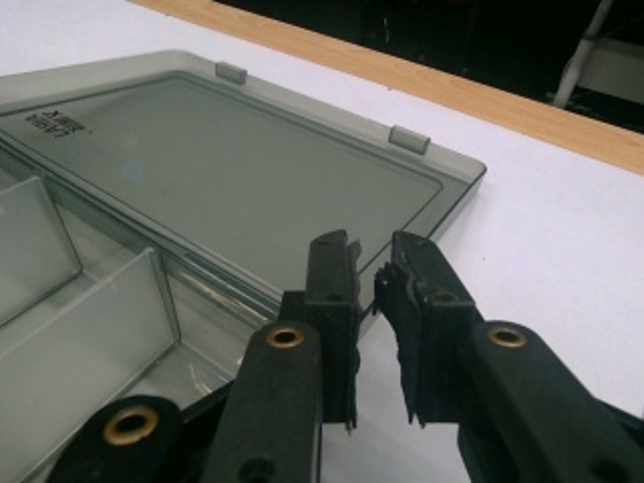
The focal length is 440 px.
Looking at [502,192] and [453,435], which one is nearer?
[453,435]

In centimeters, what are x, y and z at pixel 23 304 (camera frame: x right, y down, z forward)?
(-9.5, 2.0, 14.0)

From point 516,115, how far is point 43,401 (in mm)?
314

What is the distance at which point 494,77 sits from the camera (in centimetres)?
161.8

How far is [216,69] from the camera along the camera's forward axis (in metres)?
0.26

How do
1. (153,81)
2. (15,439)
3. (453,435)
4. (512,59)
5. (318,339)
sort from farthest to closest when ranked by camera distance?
(512,59), (153,81), (453,435), (15,439), (318,339)

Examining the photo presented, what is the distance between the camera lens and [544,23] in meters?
1.47

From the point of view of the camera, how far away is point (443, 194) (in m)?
0.20

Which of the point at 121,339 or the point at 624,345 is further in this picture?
the point at 624,345

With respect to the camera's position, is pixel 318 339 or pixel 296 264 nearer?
pixel 318 339

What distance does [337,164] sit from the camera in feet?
0.69

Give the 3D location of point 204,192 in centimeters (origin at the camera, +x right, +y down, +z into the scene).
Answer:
(-5.0, -2.1, 18.6)

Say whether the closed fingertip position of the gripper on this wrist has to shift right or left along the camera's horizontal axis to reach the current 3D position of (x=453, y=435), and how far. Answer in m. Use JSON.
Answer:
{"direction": "right", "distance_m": 0.026}

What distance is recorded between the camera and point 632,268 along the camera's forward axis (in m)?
0.17

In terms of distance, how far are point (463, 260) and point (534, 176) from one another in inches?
3.12

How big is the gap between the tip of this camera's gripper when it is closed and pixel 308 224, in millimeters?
68

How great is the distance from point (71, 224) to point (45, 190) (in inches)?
0.47

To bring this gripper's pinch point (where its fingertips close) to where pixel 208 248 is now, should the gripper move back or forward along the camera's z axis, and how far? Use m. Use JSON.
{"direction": "forward", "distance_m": 0.048}

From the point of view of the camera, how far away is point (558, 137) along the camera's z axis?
0.937 feet

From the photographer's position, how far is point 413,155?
21.4 cm

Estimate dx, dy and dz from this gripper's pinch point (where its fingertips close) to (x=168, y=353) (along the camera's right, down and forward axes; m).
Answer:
(-0.058, 0.025, 0.020)

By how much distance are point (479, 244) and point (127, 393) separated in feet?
0.45

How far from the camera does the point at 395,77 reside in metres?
0.34

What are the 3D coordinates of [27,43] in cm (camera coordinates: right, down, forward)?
(-19.8, -13.3, 29.5)

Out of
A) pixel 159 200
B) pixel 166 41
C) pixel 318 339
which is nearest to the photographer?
pixel 318 339

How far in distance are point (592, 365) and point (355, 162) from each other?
0.13 metres

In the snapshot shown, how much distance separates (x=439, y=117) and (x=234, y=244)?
154 mm
